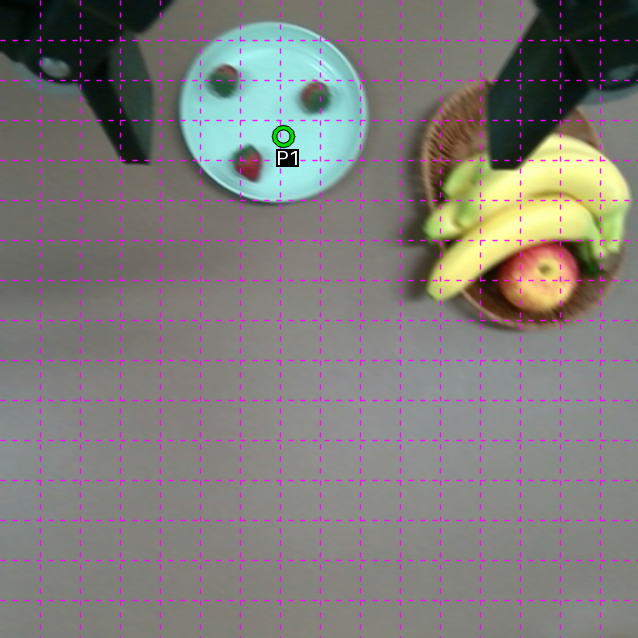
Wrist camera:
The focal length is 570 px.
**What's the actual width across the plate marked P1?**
20.3 cm

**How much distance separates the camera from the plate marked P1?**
63.0 cm

